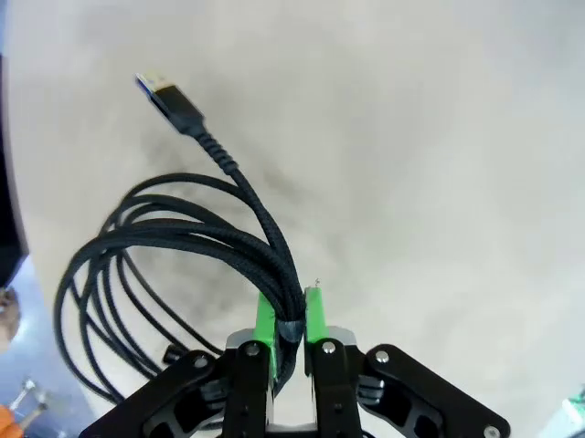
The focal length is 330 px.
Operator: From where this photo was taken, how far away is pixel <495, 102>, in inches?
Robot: 6.3
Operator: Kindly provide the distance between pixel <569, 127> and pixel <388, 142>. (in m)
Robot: 0.139
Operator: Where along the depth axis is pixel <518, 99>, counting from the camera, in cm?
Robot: 15.9
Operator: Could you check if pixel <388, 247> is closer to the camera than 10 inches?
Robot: Yes.
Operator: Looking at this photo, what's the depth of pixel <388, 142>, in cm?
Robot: 17.5
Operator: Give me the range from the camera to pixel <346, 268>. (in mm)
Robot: 208
